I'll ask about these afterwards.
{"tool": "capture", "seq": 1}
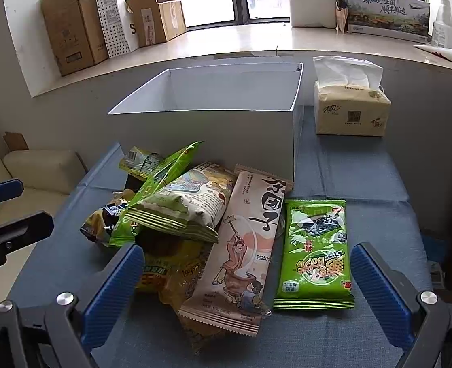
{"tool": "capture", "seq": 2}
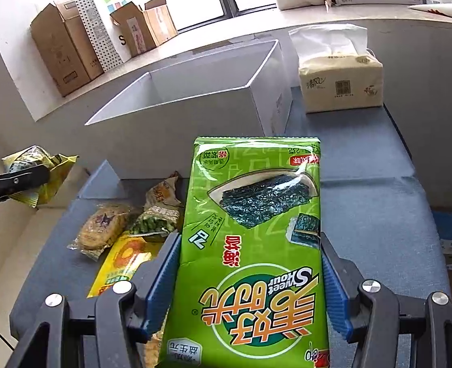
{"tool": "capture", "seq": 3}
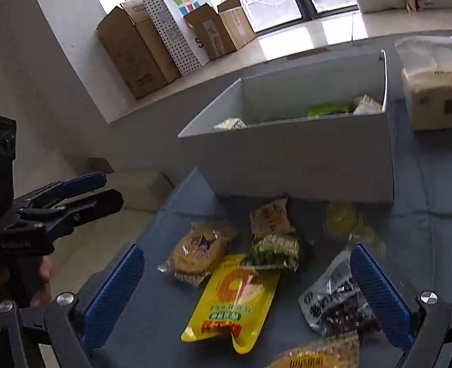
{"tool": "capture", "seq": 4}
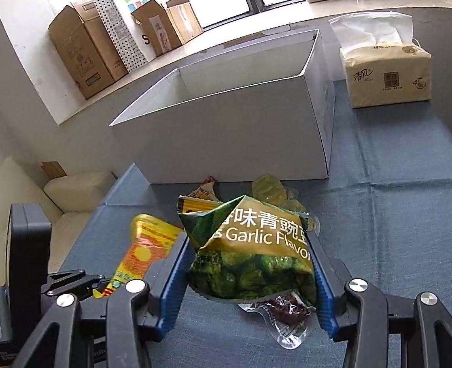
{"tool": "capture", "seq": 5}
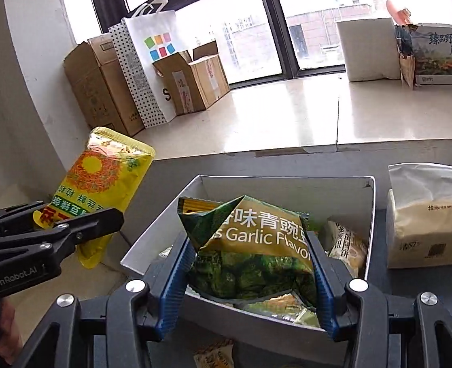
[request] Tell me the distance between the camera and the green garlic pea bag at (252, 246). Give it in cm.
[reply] The camera is 8.9 cm from the green garlic pea bag at (252, 246).
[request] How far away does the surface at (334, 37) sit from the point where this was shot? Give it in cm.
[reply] Somewhere near 70.5 cm.
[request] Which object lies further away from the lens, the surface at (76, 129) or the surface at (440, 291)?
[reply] That's the surface at (76, 129).
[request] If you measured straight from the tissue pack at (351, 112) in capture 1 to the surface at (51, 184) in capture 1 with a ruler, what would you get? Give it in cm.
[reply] It comes to 110.0 cm.
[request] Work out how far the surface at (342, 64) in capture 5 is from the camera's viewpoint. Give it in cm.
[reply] Looks like 75.1 cm.
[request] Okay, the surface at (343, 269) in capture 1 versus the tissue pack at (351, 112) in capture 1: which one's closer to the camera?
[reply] The closer one is the surface at (343, 269) in capture 1.
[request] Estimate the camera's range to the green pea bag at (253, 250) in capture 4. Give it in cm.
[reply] That's 8.6 cm.
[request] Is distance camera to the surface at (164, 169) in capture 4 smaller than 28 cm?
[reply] No.
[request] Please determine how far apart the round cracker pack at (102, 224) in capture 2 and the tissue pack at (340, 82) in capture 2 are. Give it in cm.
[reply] The distance is about 41.0 cm.
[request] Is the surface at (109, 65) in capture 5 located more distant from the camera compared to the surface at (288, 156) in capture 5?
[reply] Yes.
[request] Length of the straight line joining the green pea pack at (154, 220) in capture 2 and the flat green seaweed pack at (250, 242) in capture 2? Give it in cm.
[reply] Roughly 17.4 cm in a straight line.
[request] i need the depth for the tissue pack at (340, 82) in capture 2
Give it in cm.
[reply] Maybe 32.7 cm.
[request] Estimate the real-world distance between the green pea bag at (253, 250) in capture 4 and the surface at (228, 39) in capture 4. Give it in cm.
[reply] Approximately 48.3 cm.
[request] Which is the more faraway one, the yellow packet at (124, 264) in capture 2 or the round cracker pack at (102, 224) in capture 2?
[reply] That's the round cracker pack.
